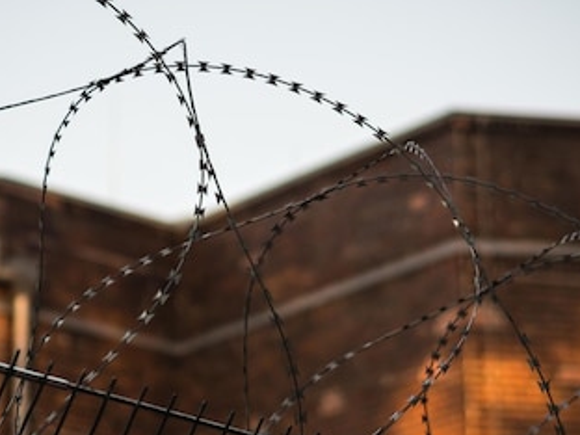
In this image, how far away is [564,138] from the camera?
1637cm

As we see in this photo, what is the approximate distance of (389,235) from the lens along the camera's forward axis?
1637cm

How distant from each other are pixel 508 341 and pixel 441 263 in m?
0.99

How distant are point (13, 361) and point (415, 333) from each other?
33.3 feet

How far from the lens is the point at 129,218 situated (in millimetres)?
18119

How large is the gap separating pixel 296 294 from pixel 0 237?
113 inches

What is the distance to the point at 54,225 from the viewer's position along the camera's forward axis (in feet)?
57.2

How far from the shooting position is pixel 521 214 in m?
15.9

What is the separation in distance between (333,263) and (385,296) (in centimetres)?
75

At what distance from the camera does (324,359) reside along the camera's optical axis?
16.5 metres

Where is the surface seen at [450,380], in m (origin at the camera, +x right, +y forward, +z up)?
(1.37, 15.25, -1.39)

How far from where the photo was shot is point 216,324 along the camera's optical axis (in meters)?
17.8

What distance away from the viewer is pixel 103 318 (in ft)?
57.2

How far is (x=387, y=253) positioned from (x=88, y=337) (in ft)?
10.2

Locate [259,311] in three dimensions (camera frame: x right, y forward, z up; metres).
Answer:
(-0.30, 17.20, -0.91)

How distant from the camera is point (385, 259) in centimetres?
1632

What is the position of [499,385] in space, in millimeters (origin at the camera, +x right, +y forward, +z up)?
(1771, 15151, -1426)

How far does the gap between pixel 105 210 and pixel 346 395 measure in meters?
3.42
